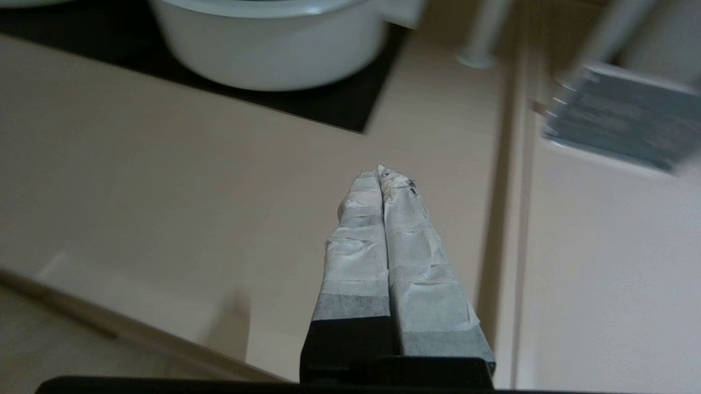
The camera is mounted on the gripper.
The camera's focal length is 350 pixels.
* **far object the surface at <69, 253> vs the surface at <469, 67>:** The surface at <469, 67>.
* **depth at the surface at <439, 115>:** 0.407 m.
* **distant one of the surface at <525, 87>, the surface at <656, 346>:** The surface at <525, 87>.
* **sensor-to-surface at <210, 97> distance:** 0.413 m.
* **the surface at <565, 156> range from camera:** 0.386 m.
